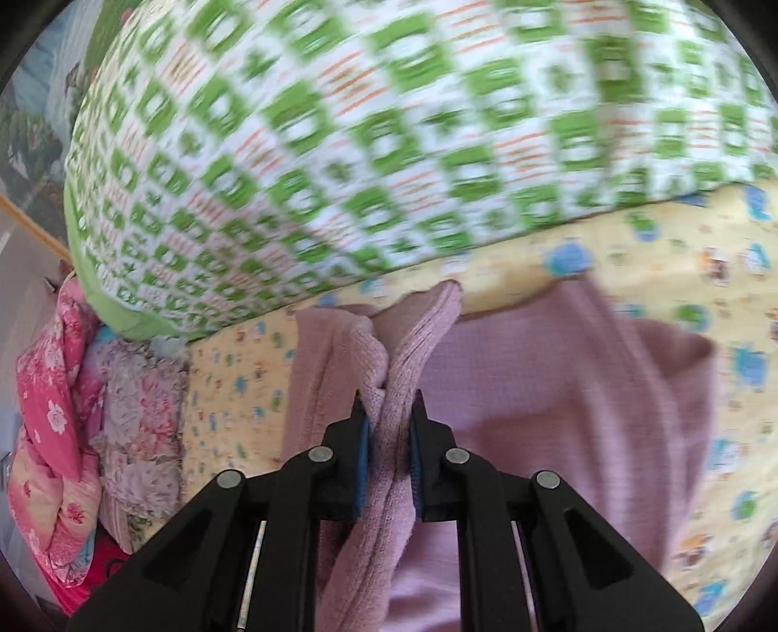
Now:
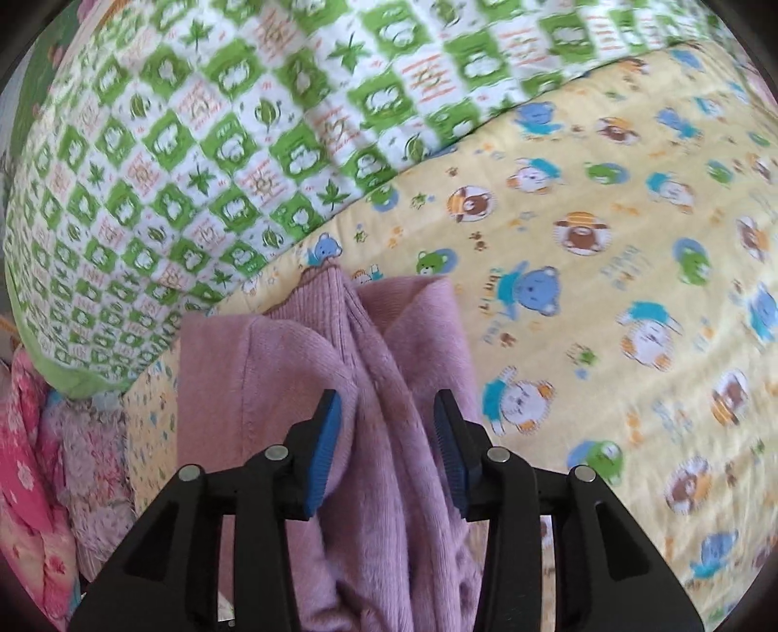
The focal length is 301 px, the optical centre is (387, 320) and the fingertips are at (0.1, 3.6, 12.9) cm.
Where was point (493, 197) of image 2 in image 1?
[732, 268]
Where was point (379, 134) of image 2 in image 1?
[654, 161]
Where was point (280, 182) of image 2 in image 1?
[543, 164]
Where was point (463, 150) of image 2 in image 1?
[708, 209]
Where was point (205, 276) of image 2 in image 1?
[383, 240]
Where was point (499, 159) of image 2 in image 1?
[734, 231]
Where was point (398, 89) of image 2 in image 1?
[681, 127]
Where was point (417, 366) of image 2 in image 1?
[691, 420]
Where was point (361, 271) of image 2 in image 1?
[619, 297]
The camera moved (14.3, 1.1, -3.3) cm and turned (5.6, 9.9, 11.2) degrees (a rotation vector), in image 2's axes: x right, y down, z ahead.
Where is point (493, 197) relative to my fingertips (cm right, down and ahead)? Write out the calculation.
In image 1: (732, 268)
Lens distortion: too large to triangulate
Estimated depth ≈ 17.6 cm
Right of the camera ≈ 6.9 cm
Down from the camera ≈ -8.0 cm
Offset = (right, down, depth) - fingertips = (6.9, -8.0, 17.6) - (0.1, 3.6, 12.9) = (6.8, -11.6, 4.7) cm
If I closed now, would that point be between the fingertips? no
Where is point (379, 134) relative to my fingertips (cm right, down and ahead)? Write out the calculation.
In image 1: (654, 161)
Lens distortion: too large to triangulate
Estimated depth ≈ 19.2 cm
Right of the camera ≈ -0.6 cm
Down from the camera ≈ -13.7 cm
Offset = (right, down, depth) - fingertips = (-0.6, -13.7, 19.2) - (0.1, 3.6, 12.9) = (-0.7, -17.3, 6.3) cm
If I closed now, would that point be between the fingertips? no
